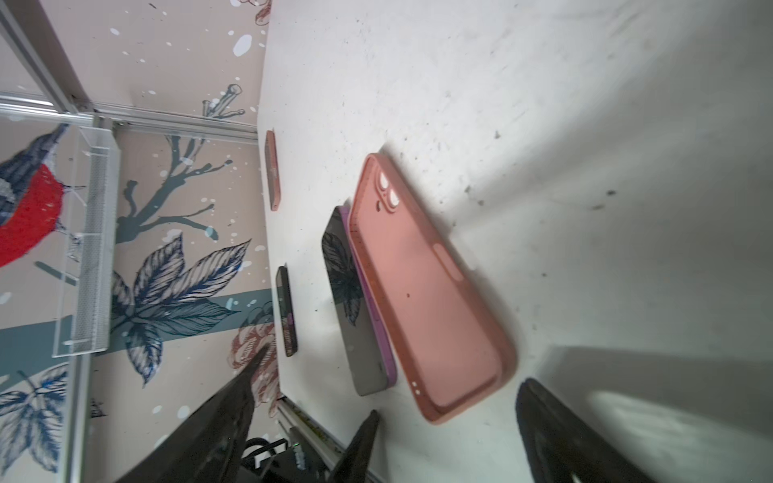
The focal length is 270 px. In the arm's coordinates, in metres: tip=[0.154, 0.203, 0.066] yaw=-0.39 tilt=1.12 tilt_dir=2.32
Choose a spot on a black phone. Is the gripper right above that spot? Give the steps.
Black phone: at (283, 282)
Where the gripper would land: (486, 355)
Gap right in the picture ≈ -0.442 m
Gap up in the picture ≈ -0.059 m (measured parallel to the ground, though from here the point appears above the landing spot)
Picture right, in the arm's axes = (cos(yaw), sin(yaw)) = (cos(-0.39), sin(-0.39)) = (0.925, -0.380)
Picture up, in the arm's axes = (-sin(yaw), cos(yaw)) = (0.380, 0.925)
Move = gap right · picture right + gap up · picture up = -0.442 · (0.925, -0.380) + (-0.059) · (0.380, 0.925) = (-0.431, 0.113) m
New position = tip + move = (0.154, 0.203) + (-0.431, 0.113) = (-0.277, 0.316) m
Distance to move = √((-0.431)² + 0.113²) = 0.446 m
Lined up (within 0.02 m)? 0.446 ≥ 0.02, so no
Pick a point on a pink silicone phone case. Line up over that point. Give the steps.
Pink silicone phone case: at (455, 349)
Where the gripper would land: (486, 355)
Gap right in the picture ≈ -0.019 m
Gap up in the picture ≈ -0.006 m (measured parallel to the ground, though from here the point appears above the landing spot)
Picture right, in the arm's axes = (cos(yaw), sin(yaw)) = (cos(-0.39), sin(-0.39)) = (0.925, -0.380)
Picture up, in the arm's axes = (-sin(yaw), cos(yaw)) = (0.380, 0.925)
Move = gap right · picture right + gap up · picture up = -0.019 · (0.925, -0.380) + (-0.006) · (0.380, 0.925) = (-0.020, 0.002) m
New position = tip + move = (0.154, 0.203) + (-0.020, 0.002) = (0.134, 0.205) m
Distance to move = √((-0.020)² + 0.002²) = 0.02010 m
Lined up before moving (within 0.02 m)? 0.02010 ≥ 0.02, so no
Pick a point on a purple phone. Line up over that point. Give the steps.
Purple phone: at (390, 373)
Where the gripper would land: (486, 355)
Gap right in the picture ≈ -0.082 m
Gap up in the picture ≈ -0.048 m
Picture right, in the arm's axes = (cos(yaw), sin(yaw)) = (cos(-0.39), sin(-0.39)) = (0.925, -0.380)
Picture up, in the arm's axes = (-sin(yaw), cos(yaw)) = (0.380, 0.925)
Move = gap right · picture right + gap up · picture up = -0.082 · (0.925, -0.380) + (-0.048) · (0.380, 0.925) = (-0.094, -0.013) m
New position = tip + move = (0.154, 0.203) + (-0.094, -0.013) = (0.060, 0.190) m
Distance to move = √((-0.094)² + (-0.013)²) = 0.095 m
Lined up before moving (within 0.02 m)? 0.095 ≥ 0.02, so no
